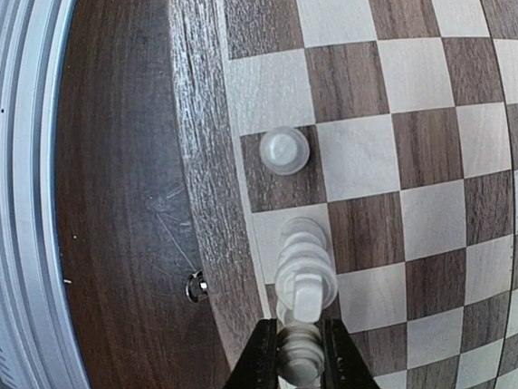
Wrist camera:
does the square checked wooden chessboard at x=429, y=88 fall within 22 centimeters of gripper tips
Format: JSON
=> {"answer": true}
